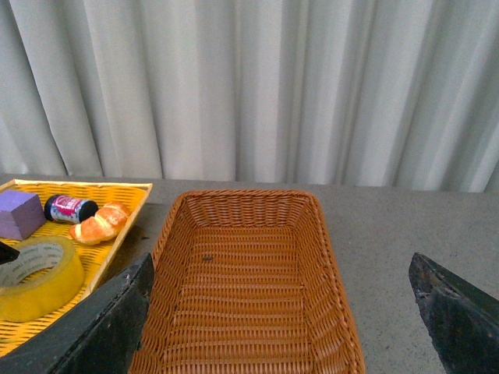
**After mirroring the image left-to-right, on which side of the gripper, left or right, would the tape sit?**
right

**For someone being photographed and looking back at this camera, is the tape on their left or right?**
right

